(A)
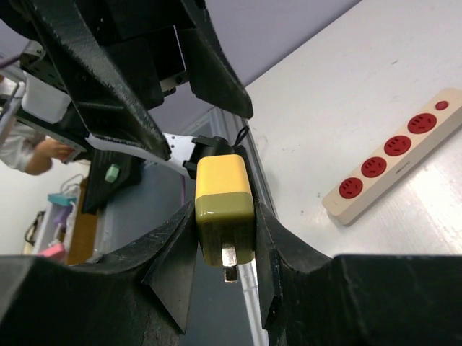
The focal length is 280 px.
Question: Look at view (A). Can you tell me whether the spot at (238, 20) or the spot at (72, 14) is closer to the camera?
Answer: spot at (72, 14)

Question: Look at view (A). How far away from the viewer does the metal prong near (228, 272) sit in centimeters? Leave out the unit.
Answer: 12.6

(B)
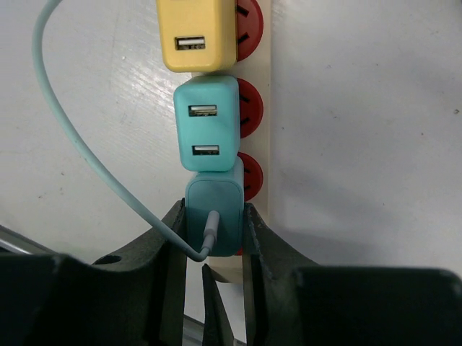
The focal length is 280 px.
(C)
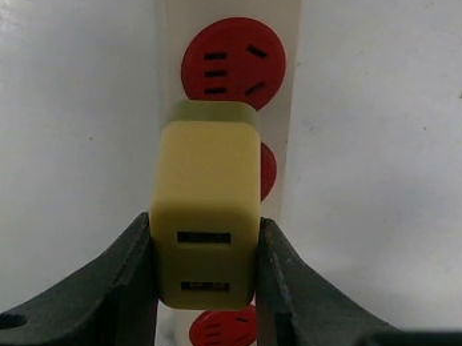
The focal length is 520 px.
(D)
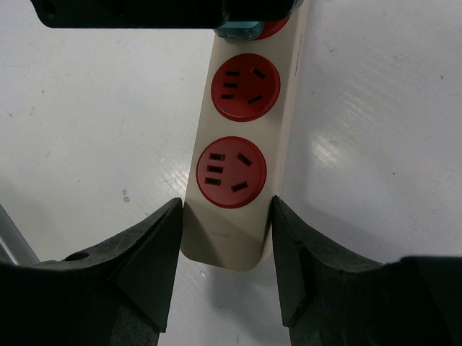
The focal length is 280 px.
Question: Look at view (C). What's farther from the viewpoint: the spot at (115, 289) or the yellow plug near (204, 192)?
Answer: yellow plug near (204, 192)

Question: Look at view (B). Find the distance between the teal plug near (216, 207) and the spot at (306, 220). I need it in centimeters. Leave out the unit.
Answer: 11.4

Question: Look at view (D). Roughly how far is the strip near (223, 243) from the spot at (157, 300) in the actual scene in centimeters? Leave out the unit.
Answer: 5.0

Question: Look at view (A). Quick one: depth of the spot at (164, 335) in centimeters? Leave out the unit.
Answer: 8.5

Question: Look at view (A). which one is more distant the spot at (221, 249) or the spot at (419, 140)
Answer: spot at (419, 140)

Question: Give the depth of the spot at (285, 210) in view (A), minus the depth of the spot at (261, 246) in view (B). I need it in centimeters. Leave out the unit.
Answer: 43.1

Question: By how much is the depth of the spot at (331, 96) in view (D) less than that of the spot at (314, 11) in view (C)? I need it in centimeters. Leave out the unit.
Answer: 4.2

